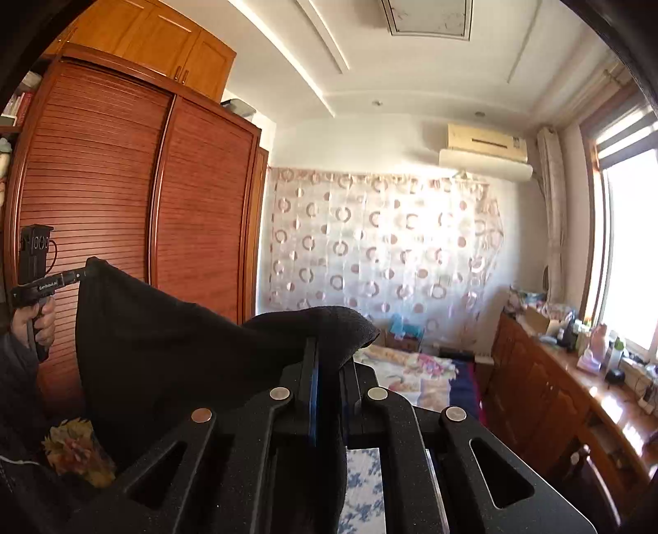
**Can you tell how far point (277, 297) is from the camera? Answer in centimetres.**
263.5 cm

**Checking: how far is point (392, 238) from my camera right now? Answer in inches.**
86.3 in

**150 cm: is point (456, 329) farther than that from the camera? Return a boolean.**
true

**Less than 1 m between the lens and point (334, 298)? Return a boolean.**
false

